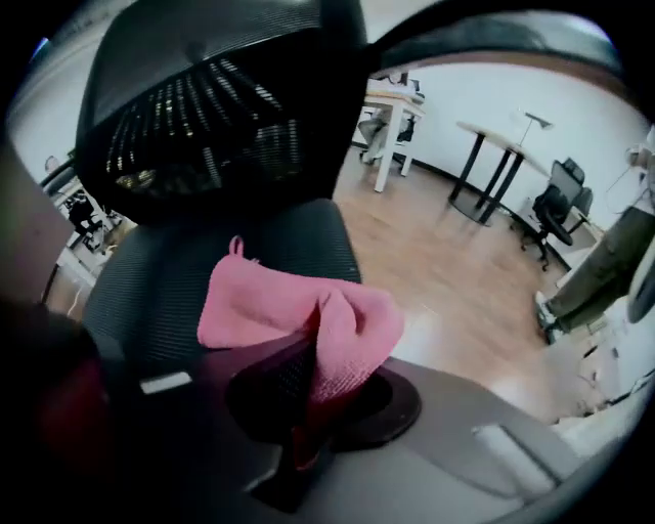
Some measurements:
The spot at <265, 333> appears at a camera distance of 103mm.
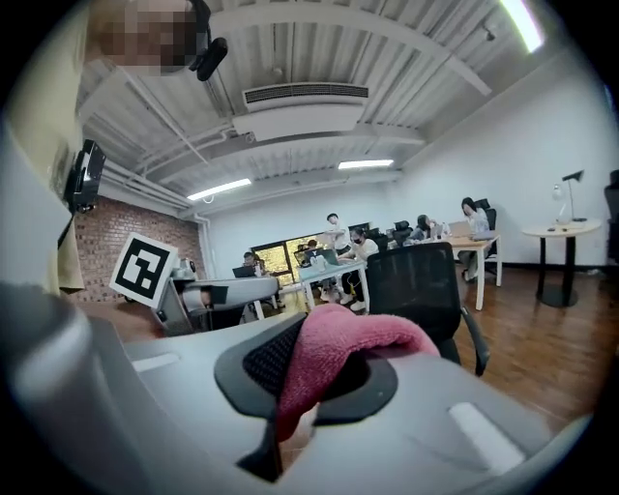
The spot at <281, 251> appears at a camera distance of 3405mm.
